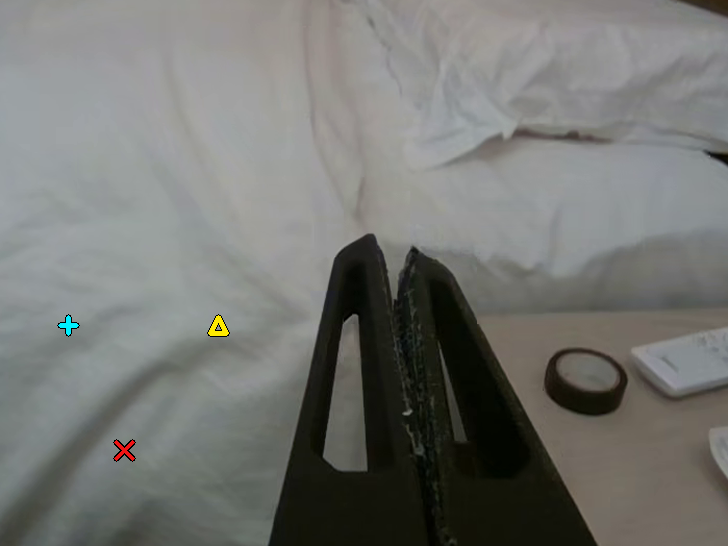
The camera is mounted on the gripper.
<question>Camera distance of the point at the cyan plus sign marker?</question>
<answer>18.5 in.</answer>
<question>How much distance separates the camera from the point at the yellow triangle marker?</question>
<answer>18.6 in.</answer>
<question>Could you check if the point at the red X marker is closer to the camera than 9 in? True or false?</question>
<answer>False.</answer>
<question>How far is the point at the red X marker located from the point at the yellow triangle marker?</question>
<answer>4.5 in.</answer>
